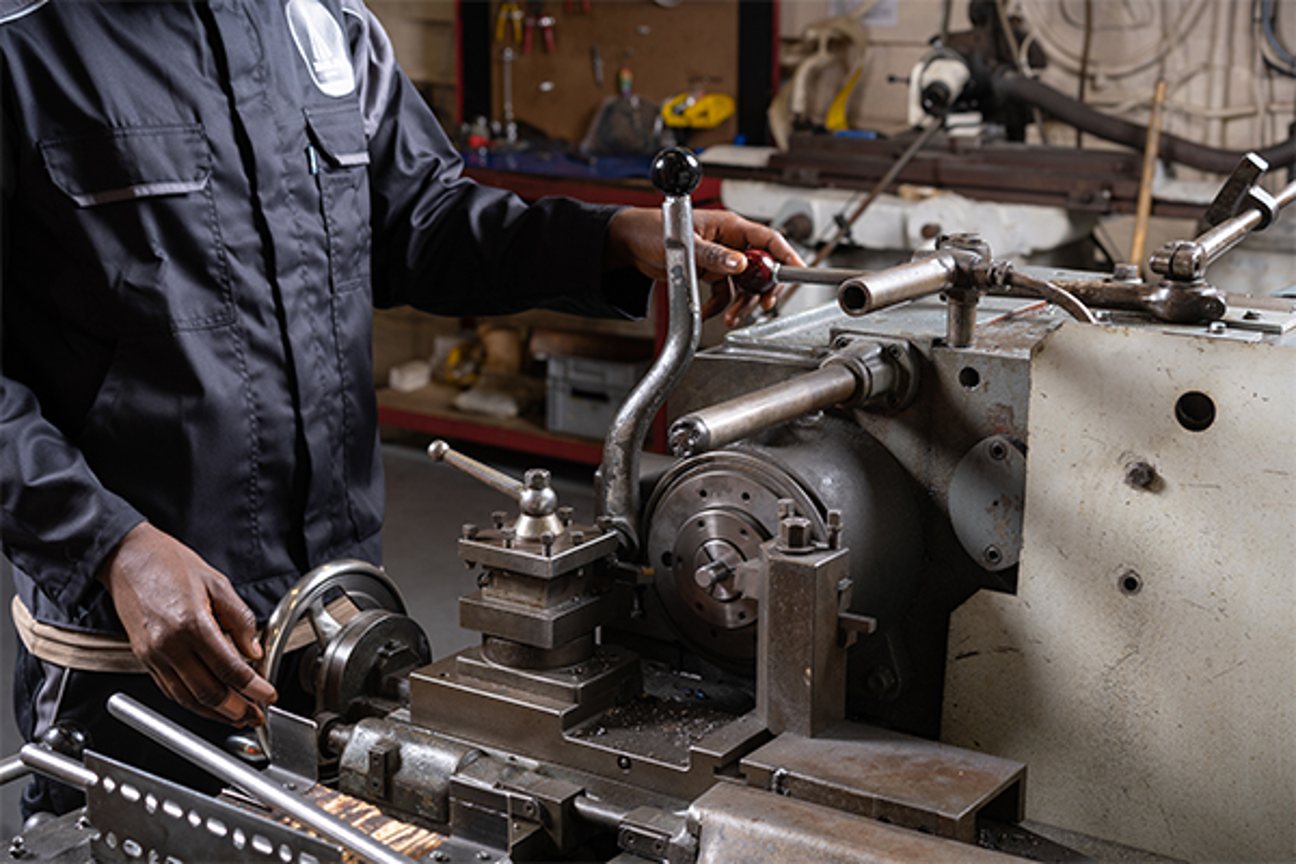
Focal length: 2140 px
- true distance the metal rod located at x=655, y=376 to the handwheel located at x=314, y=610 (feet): 1.1
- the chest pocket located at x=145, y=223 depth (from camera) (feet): 6.2
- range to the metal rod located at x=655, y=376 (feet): 5.7
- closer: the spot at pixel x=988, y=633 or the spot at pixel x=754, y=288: spot at pixel x=988, y=633
